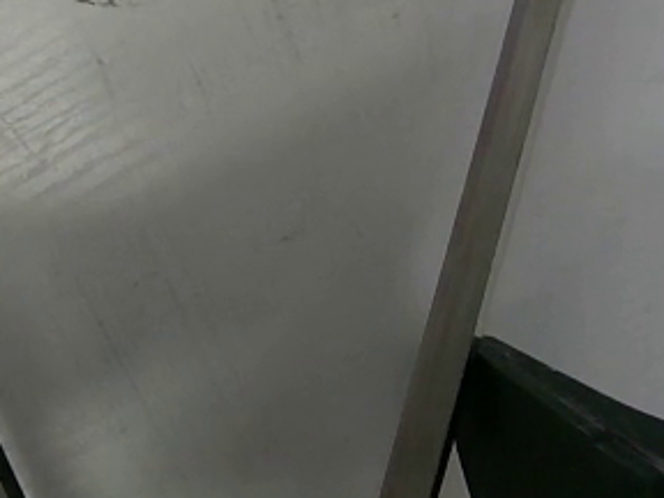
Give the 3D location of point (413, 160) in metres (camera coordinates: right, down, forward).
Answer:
(0.013, -0.015, 0.155)

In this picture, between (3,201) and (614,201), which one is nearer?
(3,201)

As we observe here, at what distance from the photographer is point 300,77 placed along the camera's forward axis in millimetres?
149

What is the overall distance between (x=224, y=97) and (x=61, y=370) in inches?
2.08

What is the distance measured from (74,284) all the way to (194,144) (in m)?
0.03

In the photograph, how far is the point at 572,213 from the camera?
0.530 feet

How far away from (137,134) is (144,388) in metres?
0.04

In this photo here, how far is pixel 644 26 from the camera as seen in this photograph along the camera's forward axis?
0.522 ft

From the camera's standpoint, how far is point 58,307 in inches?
5.77

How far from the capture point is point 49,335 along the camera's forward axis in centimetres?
14.7

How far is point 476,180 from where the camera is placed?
0.516 feet

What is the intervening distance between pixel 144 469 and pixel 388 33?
0.08 metres

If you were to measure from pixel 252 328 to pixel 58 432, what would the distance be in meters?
0.04

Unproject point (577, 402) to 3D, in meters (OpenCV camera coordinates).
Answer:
(0.028, 0.018, 0.114)

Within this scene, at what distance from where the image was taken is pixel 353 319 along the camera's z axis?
15.7cm

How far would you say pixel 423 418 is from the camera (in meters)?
0.16

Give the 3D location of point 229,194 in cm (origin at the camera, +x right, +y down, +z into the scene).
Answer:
(-1.7, -0.9, 14.9)

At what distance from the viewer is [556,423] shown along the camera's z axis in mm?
111

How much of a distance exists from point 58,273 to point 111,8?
0.145ft

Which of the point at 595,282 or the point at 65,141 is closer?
the point at 65,141
